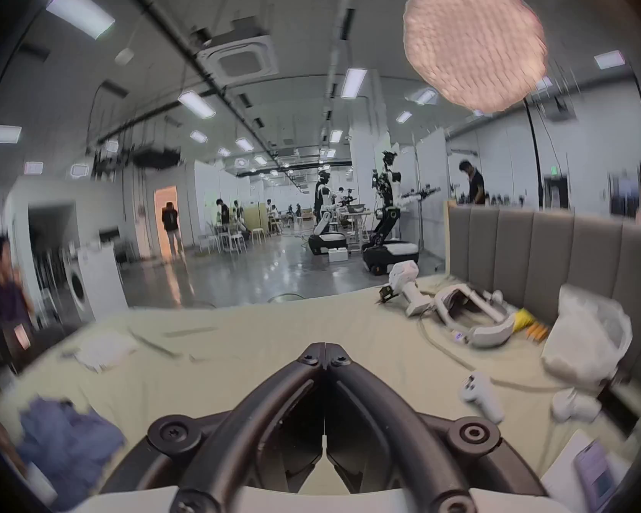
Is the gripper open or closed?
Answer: The gripper is closed, with its fingertips together.
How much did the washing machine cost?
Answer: Can't tell from the photo.
depth from camera for point [274, 205]
Report lengths in cm. No need to be exact.
Answer: Roughly 676 cm
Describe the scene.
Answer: A dark gripper reaches over a bed with a pale yellow cover, which holds a headset-like device, white controllers, a plastic bag and some crumpled blue cloth. Behind it is a large, bright indoor space with a shiny grey floor, wheeled robots and several people. A white front-loading machine stands on the left, and a round textured lamp hangs overhead.
